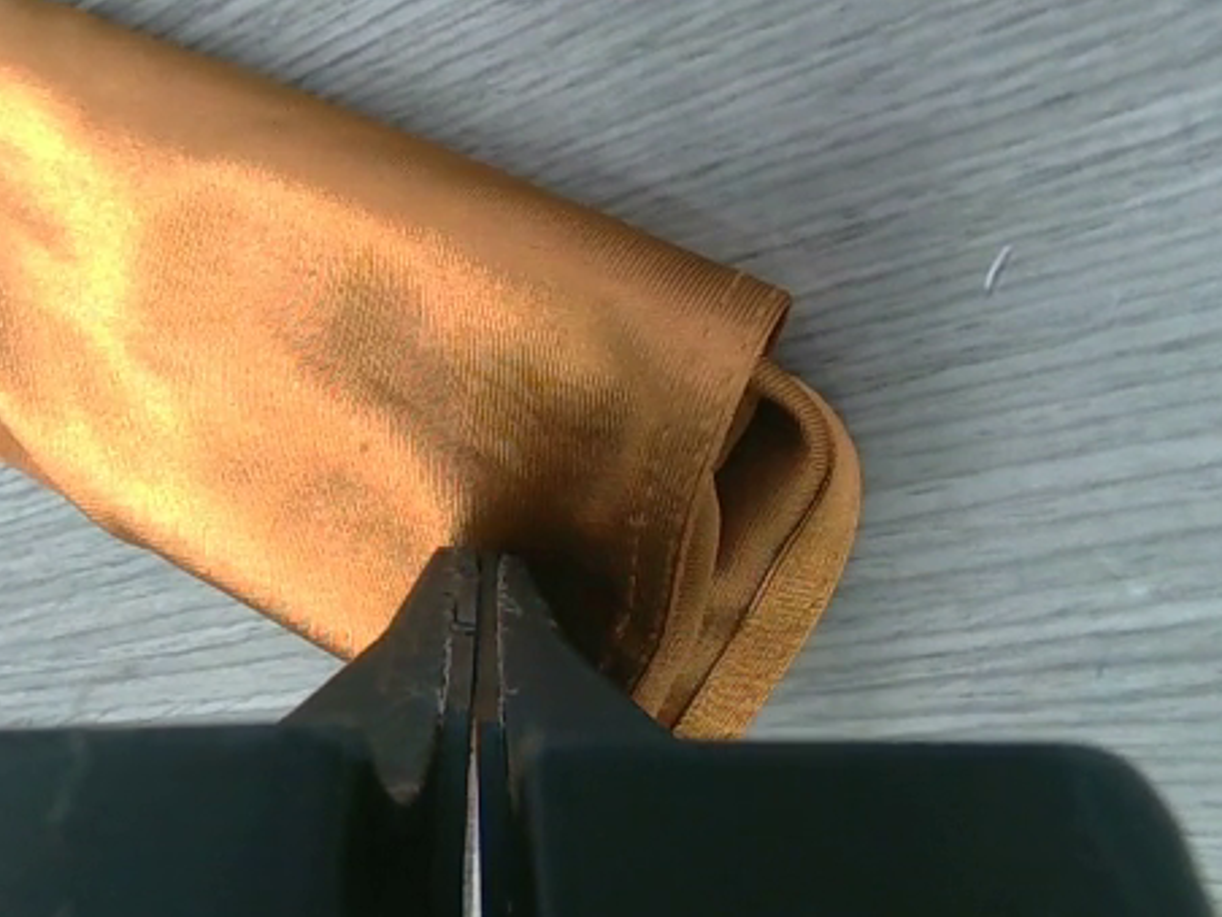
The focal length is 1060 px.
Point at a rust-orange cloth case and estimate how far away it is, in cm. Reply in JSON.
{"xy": [301, 347], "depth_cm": 14.5}
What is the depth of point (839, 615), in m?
0.139
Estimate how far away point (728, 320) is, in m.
0.121
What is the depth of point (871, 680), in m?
0.140
